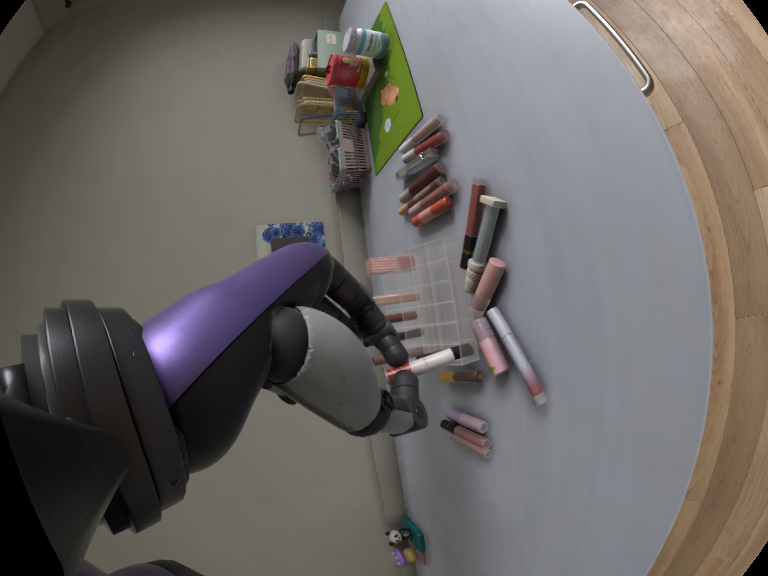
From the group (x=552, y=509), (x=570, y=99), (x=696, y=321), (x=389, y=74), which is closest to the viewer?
(x=696, y=321)

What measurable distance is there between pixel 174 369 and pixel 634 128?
0.927ft

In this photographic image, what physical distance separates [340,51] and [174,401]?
86.2 cm

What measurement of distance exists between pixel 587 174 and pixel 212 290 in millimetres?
254

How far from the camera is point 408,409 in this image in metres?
0.20

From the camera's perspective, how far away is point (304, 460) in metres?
0.53

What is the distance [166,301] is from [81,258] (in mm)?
295

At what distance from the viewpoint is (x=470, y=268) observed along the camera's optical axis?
0.934 ft

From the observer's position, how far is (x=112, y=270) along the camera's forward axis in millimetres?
415

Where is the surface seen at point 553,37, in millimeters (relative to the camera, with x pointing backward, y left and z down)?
(-141, -152, -225)

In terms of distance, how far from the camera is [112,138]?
0.42 m

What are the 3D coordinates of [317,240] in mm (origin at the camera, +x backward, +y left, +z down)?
(-609, 150, -107)

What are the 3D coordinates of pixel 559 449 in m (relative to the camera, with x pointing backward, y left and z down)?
(-0.198, -0.169, 0.155)

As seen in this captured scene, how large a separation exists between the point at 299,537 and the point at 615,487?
70.7cm

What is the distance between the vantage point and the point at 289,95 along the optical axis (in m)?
0.63

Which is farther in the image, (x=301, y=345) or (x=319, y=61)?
(x=319, y=61)

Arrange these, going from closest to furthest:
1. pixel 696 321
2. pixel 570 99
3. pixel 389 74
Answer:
pixel 696 321
pixel 570 99
pixel 389 74

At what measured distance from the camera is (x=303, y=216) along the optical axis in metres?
0.61

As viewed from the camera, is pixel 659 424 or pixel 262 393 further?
pixel 262 393

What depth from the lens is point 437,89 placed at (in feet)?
1.03

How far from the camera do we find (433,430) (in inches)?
16.70

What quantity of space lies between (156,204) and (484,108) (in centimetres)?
68.1

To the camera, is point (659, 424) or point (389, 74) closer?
point (659, 424)
